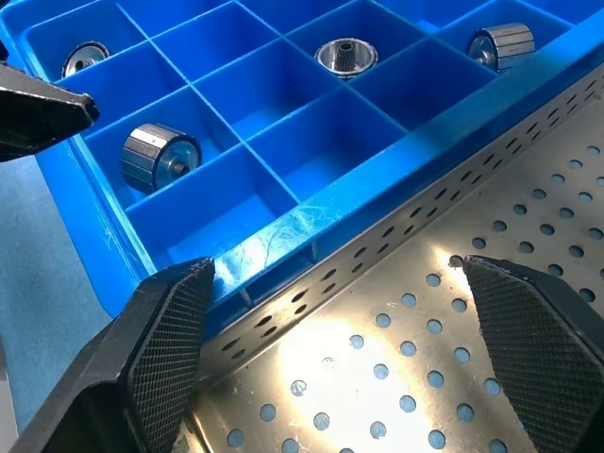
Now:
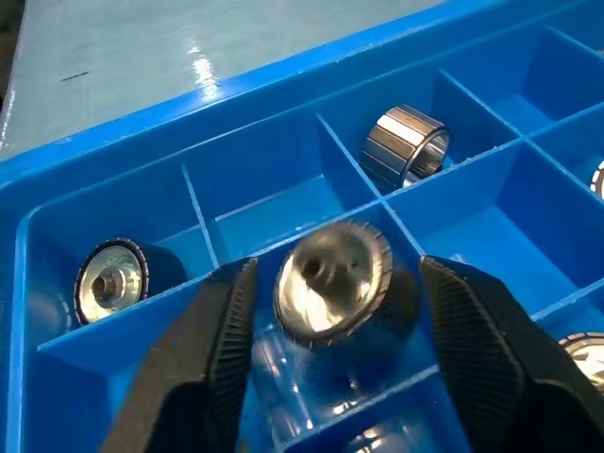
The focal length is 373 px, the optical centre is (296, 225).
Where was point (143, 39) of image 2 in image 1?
out of view
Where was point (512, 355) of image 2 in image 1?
on the gripper
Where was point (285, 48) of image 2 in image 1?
out of view
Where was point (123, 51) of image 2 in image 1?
out of view
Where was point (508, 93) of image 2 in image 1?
out of view
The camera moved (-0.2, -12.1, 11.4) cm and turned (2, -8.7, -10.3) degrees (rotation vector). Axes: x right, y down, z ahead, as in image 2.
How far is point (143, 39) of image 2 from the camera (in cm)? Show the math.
Match in image 1: out of view, so can't triangulate
Depth ≈ 32.3 cm
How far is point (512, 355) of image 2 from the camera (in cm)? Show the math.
Match in image 1: it moves with the camera, so can't triangulate
Depth ≈ 6.2 cm
